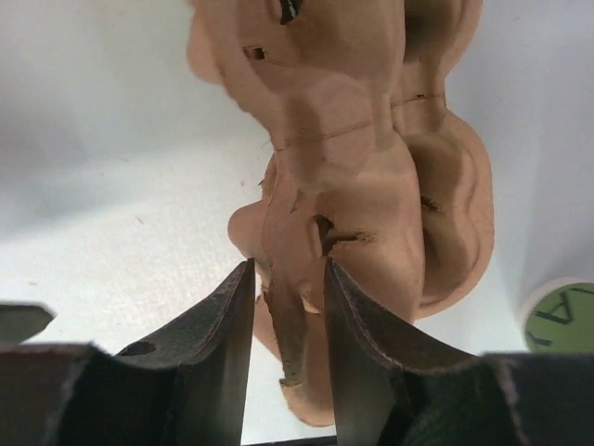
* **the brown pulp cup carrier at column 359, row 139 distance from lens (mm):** 142
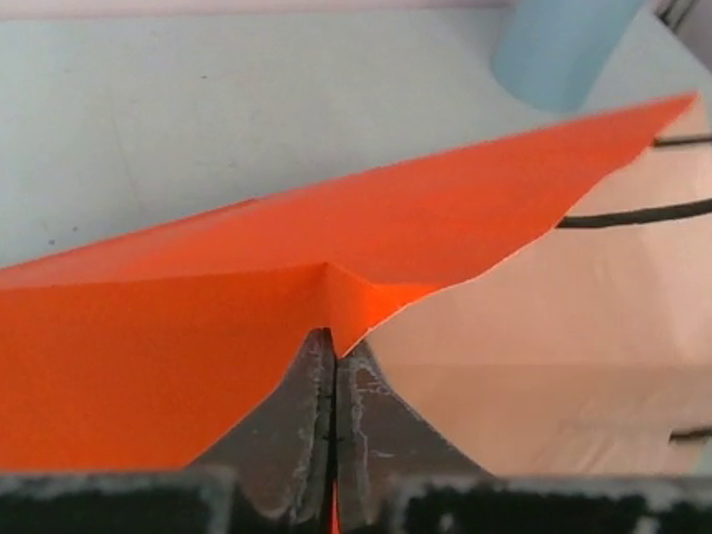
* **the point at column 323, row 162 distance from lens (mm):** 588
